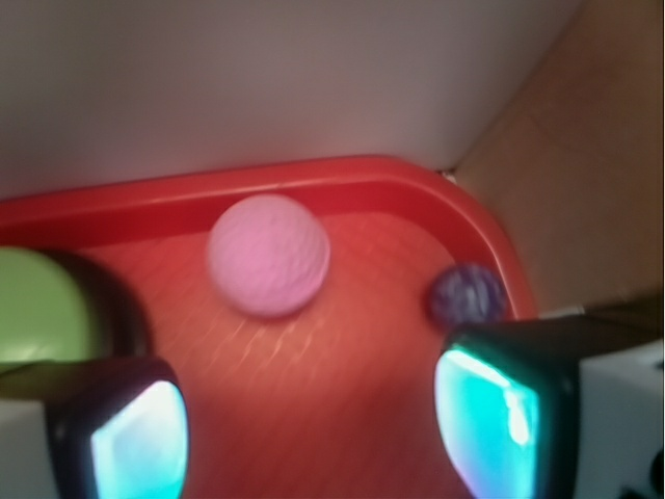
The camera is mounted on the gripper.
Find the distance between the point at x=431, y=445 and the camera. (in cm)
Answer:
Around 12.8 centimeters.
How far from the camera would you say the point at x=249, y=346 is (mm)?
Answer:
About 133 millimeters from the camera.
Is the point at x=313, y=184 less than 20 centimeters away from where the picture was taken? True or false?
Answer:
True
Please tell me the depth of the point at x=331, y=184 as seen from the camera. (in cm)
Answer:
I'd say 13.5 centimeters.
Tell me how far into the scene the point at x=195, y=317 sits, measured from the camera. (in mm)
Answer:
Roughly 134 millimeters.
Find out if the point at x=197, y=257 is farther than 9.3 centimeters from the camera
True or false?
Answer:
True
